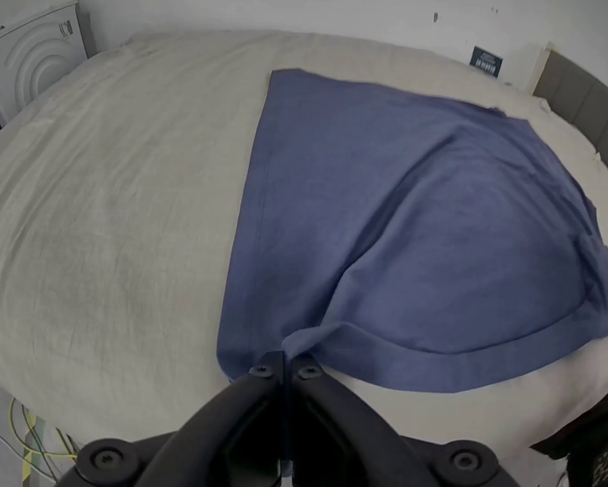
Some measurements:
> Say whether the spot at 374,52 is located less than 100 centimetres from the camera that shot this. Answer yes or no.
yes
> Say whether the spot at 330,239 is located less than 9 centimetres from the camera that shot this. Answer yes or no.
no
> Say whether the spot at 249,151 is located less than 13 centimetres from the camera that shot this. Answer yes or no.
no
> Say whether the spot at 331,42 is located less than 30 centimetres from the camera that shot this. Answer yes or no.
no
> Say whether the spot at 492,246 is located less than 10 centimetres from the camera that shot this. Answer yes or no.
no
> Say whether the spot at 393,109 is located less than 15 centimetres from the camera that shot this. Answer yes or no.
no
